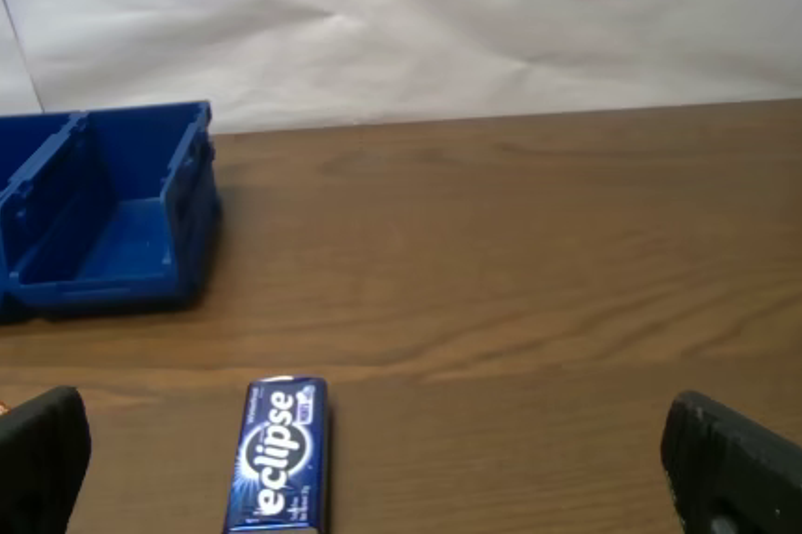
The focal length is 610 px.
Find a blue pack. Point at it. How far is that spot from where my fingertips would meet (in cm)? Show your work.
Where the fingertips would meet: at (381, 392), depth ≈ 9.9 cm
Blue pack: at (281, 460), depth ≈ 25.7 cm
Ahead = object depth - fingertip depth = 25.7 - 9.9 = 15.8 cm
Right of the fingertips ≈ -4.2 cm
Down from the fingertips ≈ 7.7 cm
Straight-line distance = √(ahead² + right² + down²) = √(15.8² + (-4.2)² + 7.7²) = 18.1 cm
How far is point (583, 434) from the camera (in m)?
0.290
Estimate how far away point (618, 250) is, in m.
0.419
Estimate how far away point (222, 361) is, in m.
0.343
